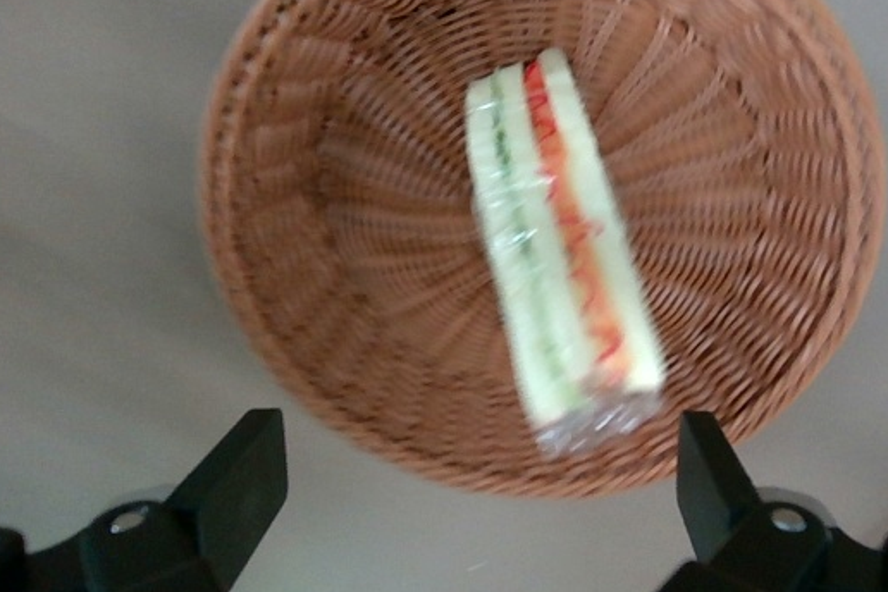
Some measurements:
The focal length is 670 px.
Were the photo reflected across its vertical midline, where would the reddish-brown woven basket near x=308, y=302 end up, right or left?
(A) left (B) right

(B)

Suppose the planner flips the frame vertically. Which side, left or right, holds the reddish-brown woven basket near x=308, y=302?
(A) right (B) left

(B)

